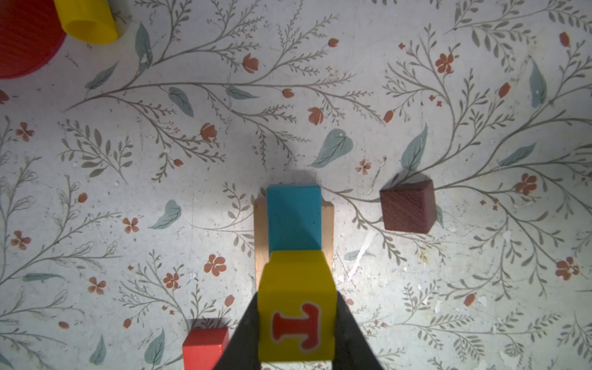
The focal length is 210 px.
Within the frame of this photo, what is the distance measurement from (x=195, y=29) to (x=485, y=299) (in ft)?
0.953

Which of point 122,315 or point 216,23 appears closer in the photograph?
point 216,23

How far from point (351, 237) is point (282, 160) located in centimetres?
7.6

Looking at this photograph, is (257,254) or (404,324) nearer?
(257,254)

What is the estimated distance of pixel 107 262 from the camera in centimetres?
15.9

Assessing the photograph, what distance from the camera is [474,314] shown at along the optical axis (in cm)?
17.0

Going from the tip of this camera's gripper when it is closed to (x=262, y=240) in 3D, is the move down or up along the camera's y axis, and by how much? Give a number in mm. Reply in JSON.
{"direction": "up", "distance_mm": 19}

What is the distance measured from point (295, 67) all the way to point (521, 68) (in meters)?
0.161

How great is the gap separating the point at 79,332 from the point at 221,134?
187 millimetres

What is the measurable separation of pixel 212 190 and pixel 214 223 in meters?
0.023

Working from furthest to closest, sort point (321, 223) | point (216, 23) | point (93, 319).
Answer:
1. point (93, 319)
2. point (216, 23)
3. point (321, 223)

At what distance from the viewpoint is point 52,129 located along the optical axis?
0.147m

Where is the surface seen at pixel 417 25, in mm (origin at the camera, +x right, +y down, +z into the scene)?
(84, -103, 143)

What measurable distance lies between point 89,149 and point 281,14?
162 millimetres

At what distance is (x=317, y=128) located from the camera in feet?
0.493

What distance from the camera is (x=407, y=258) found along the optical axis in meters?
0.163

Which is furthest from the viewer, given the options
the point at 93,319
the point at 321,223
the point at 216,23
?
the point at 93,319

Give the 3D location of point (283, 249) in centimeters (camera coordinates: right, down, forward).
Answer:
(-0.7, 3.3, 11.4)

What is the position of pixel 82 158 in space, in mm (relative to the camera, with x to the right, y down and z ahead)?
(-154, -18, 150)

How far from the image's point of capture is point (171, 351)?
16.9cm

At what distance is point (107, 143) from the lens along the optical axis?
14.9cm

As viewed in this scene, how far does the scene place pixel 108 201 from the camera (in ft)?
0.504

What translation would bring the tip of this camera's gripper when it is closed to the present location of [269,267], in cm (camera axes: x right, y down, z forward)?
(-1.1, -1.7, -0.2)

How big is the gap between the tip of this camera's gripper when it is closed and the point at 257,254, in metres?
0.045

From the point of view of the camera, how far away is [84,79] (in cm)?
14.3

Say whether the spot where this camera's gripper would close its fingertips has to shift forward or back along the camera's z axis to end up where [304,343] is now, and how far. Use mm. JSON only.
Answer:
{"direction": "back", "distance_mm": 17}

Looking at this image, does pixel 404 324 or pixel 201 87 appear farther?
pixel 404 324
